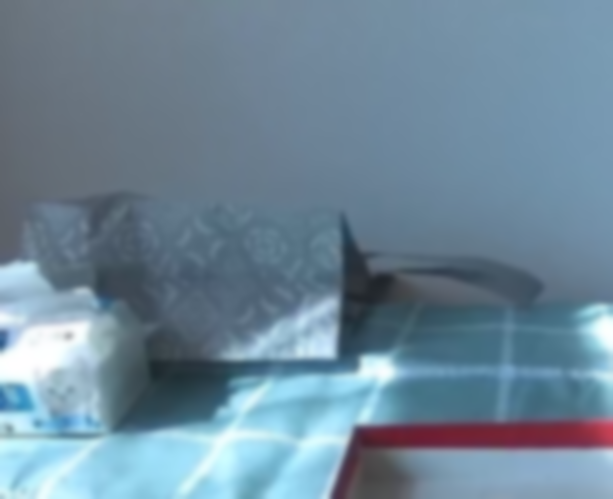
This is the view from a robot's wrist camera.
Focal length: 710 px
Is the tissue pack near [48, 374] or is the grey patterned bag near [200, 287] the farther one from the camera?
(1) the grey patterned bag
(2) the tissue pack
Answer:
1
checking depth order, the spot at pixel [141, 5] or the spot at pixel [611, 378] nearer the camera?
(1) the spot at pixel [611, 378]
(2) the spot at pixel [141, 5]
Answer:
1
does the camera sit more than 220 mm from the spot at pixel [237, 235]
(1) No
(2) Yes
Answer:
2
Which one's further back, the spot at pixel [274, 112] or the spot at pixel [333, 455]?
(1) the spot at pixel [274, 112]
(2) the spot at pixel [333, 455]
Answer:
1
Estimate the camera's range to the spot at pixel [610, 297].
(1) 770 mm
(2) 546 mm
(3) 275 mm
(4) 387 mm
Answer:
1
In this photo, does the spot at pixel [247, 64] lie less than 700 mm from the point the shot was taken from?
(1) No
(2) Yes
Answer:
1
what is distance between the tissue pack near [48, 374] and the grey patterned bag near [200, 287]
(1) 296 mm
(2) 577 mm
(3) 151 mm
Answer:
3
